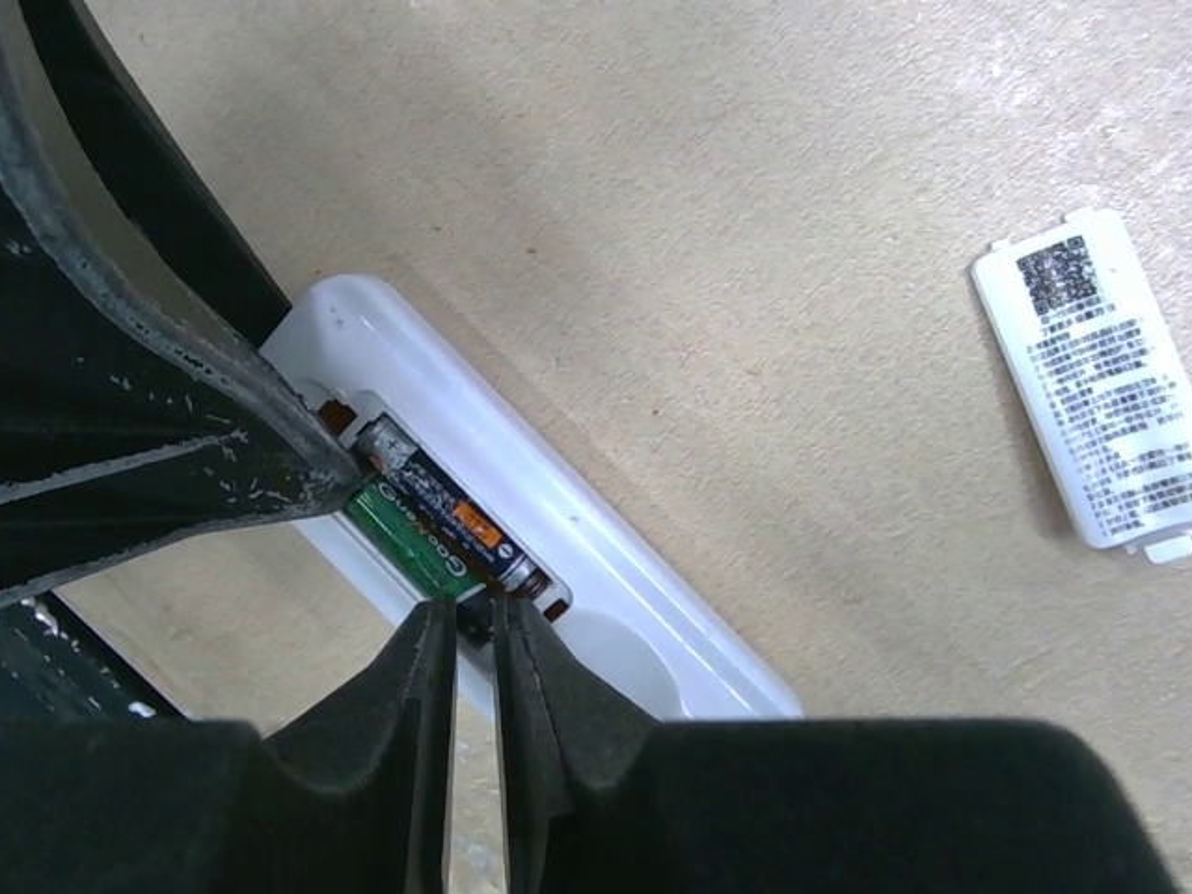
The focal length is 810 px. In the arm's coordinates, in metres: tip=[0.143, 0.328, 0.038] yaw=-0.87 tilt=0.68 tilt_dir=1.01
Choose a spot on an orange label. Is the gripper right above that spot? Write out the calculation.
Orange label: at (479, 526)
Spot straight below the gripper: (484, 589)
Gap right in the image ≈ -0.002 m
Gap up in the image ≈ 0.012 m
Image right, in the arm's axes = (cos(yaw), sin(yaw)) = (cos(-0.87), sin(-0.87)) = (0.645, -0.764)
Image up, in the arm's axes = (-sin(yaw), cos(yaw)) = (0.764, 0.645)
Move = gap right · image right + gap up · image up = -0.002 · (0.645, -0.764) + 0.012 · (0.764, 0.645) = (0.008, 0.009) m
Target = tip + move = (0.143, 0.328) + (0.008, 0.009) = (0.151, 0.337) m
Distance to move = √(0.008² + 0.009²) = 0.012 m
Lined up (within 0.02 m)? 0.012 < 0.02, so yes
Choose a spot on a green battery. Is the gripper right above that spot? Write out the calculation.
Green battery: at (392, 522)
Spot straight below the gripper: (484, 589)
Gap right in the image ≈ -0.019 m
Gap up in the image ≈ 0.012 m
Image right, in the arm's axes = (cos(yaw), sin(yaw)) = (cos(-0.87), sin(-0.87)) = (0.645, -0.764)
Image up, in the arm's axes = (-sin(yaw), cos(yaw)) = (0.764, 0.645)
Move = gap right · image right + gap up · image up = -0.019 · (0.645, -0.764) + 0.012 · (0.764, 0.645) = (-0.003, 0.022) m
Target = tip + move = (0.143, 0.328) + (-0.003, 0.022) = (0.140, 0.350) m
Distance to move = √((-0.003)² + 0.022²) = 0.022 m
Lined up (within 0.02 m)? 0.022 ≥ 0.02, so no
